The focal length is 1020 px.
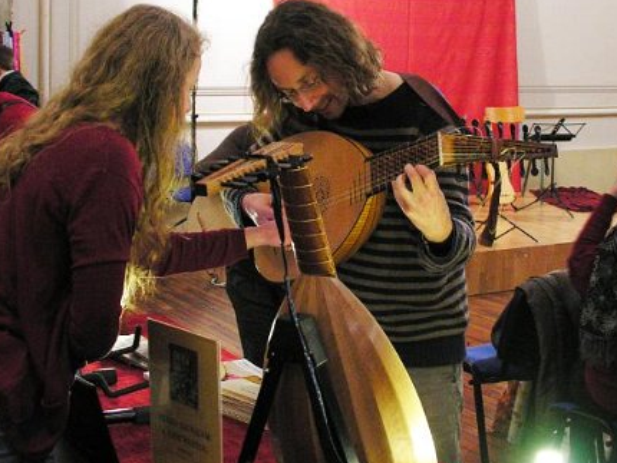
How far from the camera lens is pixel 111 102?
1544 mm

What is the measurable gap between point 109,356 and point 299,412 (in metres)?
1.28

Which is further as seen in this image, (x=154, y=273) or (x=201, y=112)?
(x=201, y=112)

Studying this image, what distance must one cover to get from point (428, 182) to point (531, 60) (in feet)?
26.5

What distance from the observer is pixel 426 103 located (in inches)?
83.1

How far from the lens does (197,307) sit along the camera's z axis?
629 cm

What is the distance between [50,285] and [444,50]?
25.2ft

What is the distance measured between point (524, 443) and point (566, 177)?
6552 mm

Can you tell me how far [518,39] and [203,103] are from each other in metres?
3.24

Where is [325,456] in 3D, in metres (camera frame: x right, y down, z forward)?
(0.02, 0.31, 1.41)

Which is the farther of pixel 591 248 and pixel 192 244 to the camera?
pixel 591 248

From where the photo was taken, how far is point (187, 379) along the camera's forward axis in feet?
5.79

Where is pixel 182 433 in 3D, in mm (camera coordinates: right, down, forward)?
(-217, 349, 1799)

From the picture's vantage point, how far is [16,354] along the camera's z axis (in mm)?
1511

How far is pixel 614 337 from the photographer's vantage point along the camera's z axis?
3046 millimetres

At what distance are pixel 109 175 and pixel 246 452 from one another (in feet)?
1.45

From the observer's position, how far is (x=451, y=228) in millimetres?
1917

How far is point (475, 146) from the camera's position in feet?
6.39

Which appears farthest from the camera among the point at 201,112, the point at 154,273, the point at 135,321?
the point at 201,112

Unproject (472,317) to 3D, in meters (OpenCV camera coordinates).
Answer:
(0.98, 0.51, 6.12)

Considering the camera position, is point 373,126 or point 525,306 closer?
point 373,126

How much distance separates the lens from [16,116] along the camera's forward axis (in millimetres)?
3568

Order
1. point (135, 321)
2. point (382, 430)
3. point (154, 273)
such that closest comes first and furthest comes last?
1. point (382, 430)
2. point (154, 273)
3. point (135, 321)
